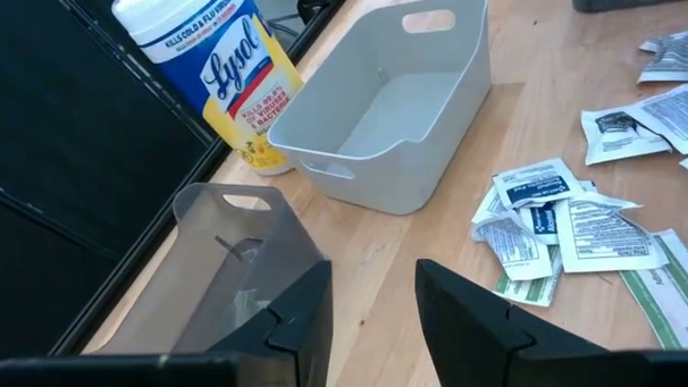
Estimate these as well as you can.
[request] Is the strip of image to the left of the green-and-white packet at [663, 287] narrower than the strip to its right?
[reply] no
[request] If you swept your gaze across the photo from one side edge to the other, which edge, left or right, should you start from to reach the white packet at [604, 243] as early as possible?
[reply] right
